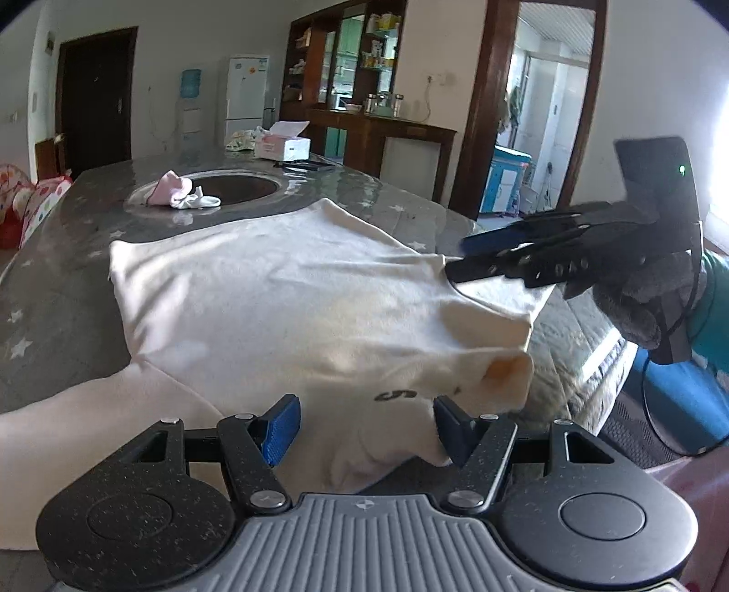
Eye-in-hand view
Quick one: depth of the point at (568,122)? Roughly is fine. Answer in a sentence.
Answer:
Relative to the camera, the point at (568,122) sits at a depth of 2.9 meters.
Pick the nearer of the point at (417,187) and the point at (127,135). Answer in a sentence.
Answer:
Measured from the camera, the closer of the point at (417,187) and the point at (127,135) is the point at (417,187).
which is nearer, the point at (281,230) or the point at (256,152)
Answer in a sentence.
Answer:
When the point at (281,230) and the point at (256,152) are compared by distance to the camera, the closer is the point at (281,230).
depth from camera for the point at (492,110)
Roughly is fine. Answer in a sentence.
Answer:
Seen from the camera, the point at (492,110) lies at a depth of 1.9 meters.
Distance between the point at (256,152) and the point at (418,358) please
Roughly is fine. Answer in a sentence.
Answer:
In the real scene, the point at (256,152) and the point at (418,358) are separated by 0.8 meters, point to point.
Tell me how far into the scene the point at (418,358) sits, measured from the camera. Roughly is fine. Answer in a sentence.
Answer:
From the look of it, the point at (418,358) is 0.2 meters from the camera.
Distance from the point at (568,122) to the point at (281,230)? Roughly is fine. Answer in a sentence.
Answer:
A string stretched from the point at (281,230) to the point at (568,122) would measure 4.2 meters.
